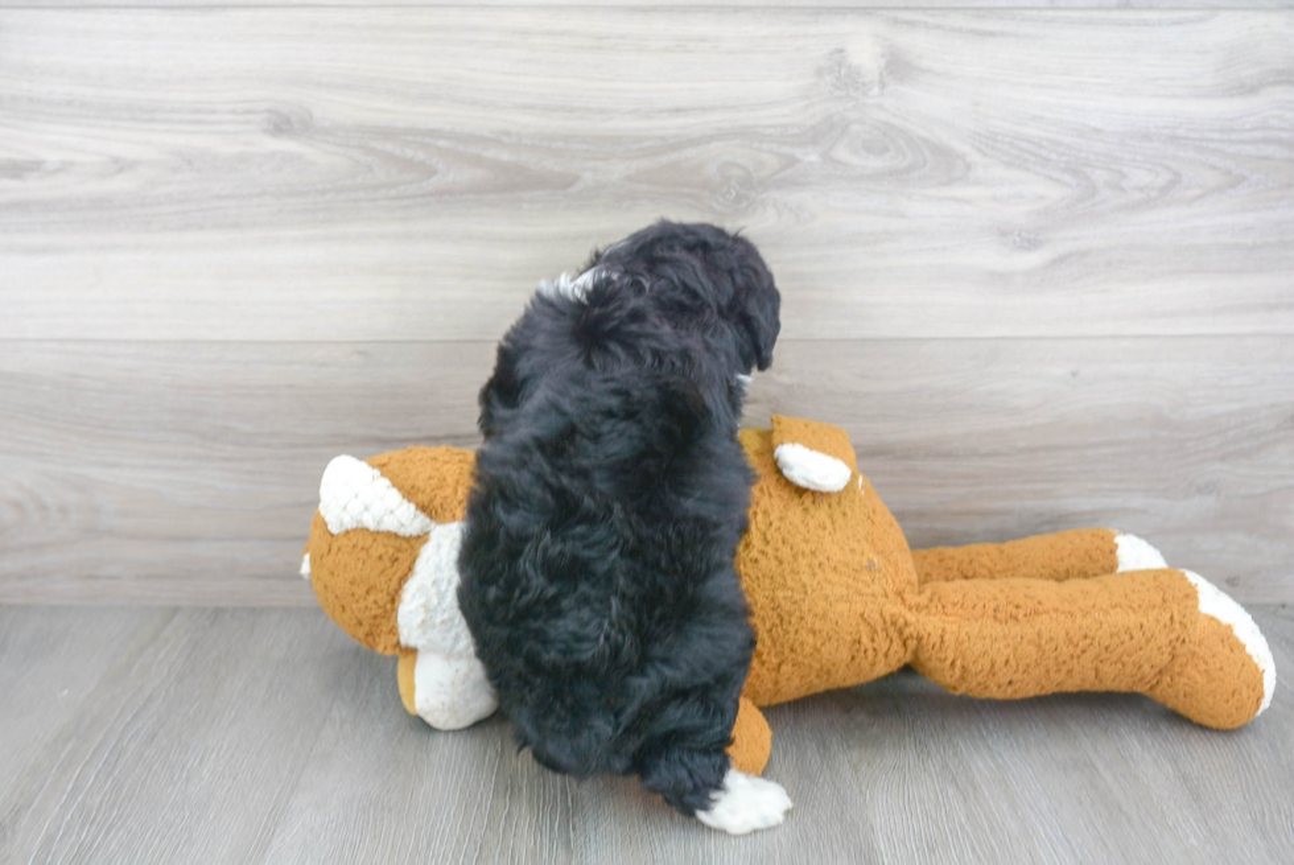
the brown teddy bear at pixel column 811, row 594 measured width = 0.221m
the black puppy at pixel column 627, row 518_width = 0.150m
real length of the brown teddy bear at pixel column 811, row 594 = 0.602m
